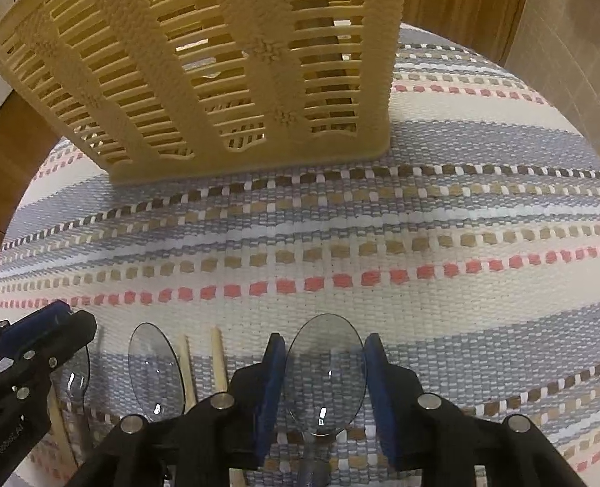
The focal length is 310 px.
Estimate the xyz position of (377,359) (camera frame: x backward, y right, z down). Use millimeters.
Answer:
(-98, 27, 40)

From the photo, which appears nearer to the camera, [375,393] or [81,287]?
[375,393]

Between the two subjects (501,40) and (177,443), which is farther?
(501,40)

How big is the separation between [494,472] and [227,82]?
16.1 cm

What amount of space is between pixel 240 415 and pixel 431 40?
0.282 metres

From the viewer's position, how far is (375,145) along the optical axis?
0.151 meters

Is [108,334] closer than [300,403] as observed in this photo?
No

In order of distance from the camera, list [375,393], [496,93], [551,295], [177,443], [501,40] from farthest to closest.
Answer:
[501,40], [496,93], [551,295], [375,393], [177,443]

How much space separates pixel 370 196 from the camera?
0.497ft

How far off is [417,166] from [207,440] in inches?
6.17

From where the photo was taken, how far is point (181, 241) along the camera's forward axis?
159mm

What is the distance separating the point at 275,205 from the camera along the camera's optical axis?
0.516 feet

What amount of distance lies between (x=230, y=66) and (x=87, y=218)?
0.511ft

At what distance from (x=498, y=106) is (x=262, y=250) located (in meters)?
0.186

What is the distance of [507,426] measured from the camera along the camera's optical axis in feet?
0.186

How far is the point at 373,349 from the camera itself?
0.105 metres

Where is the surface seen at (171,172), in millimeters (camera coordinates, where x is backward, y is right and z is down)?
(-169, -77, -43)

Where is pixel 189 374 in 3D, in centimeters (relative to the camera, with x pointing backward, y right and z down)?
(-13.2, -5.5, 6.2)

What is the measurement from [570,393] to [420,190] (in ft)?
0.455

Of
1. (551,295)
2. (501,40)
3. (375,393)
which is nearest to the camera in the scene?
(375,393)

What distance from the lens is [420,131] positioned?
0.536 feet

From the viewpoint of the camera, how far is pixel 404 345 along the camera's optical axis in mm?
123

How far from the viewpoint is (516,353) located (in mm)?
111
